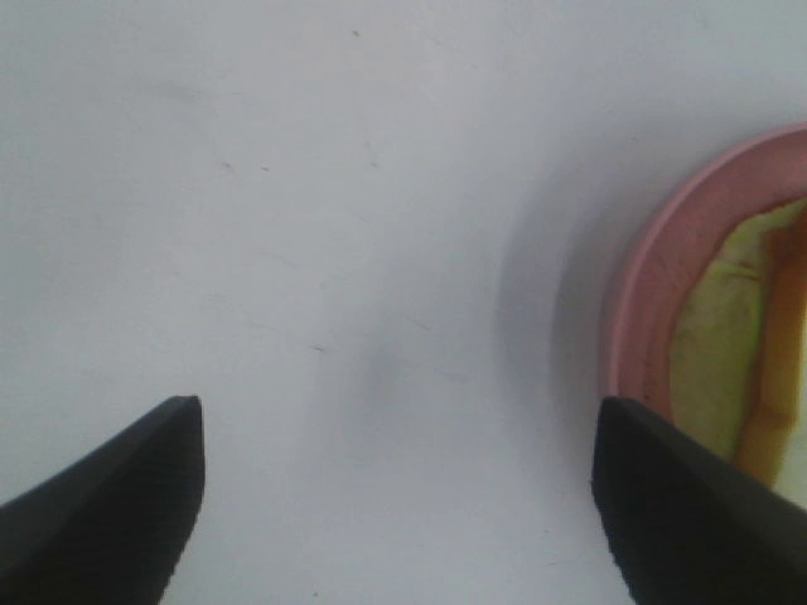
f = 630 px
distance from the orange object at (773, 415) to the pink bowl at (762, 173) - 10.1 cm
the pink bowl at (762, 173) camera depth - 26.7 cm
